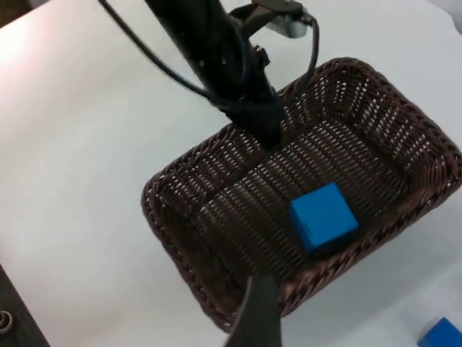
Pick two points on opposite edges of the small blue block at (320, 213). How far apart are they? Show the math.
Physical size ≈ 5.6 cm
Opposite edges: (310, 193), (333, 239)
Size in pixels = √((333 - 310)² + (239 - 193)²) = 51 px
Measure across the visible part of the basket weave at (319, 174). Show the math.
Physical size ≈ 32.2 cm
Opposite edges: (180, 273), (417, 107)
Size in pixels = √((417 - 180)² + (273 - 107)²) = 289 px
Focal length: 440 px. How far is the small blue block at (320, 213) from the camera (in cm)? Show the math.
Depth = focal length × physical size / size in pixels = 440 × 5.6 / 51 = 48.3 cm
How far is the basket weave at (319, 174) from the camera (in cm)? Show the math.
Depth = focal length × physical size / size in pixels = 440 × 32.2 / 289 = 49.0 cm
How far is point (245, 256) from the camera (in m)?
0.50
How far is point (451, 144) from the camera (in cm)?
47.0
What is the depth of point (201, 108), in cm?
62.2
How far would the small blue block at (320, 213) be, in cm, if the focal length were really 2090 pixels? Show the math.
Depth = focal length × physical size / size in pixels = 2090 × 5.6 / 51 = 229.5 cm
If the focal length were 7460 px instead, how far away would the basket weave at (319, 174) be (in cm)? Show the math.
Depth = focal length × physical size / size in pixels = 7460 × 32.2 / 289 = 831.2 cm
